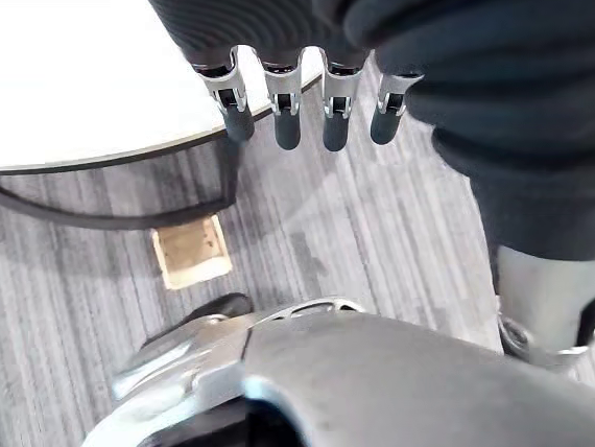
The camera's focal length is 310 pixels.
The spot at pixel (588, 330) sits 7.0cm from the camera.
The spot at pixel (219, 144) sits 58.7cm from the camera.
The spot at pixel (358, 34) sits 6.3cm from the camera.
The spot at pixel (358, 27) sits 6.1cm from the camera.
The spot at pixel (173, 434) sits 10.0cm from the camera.
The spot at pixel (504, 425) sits 6.0cm from the camera.
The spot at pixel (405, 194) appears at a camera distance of 65.2cm.
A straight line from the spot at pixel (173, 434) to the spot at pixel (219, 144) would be 54.0cm long.
